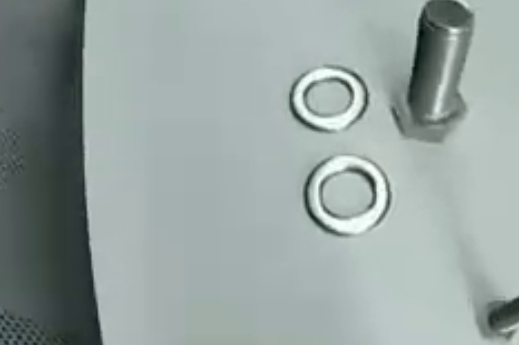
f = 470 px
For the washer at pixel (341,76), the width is four centimetres.
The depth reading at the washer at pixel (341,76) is twenty-two centimetres.
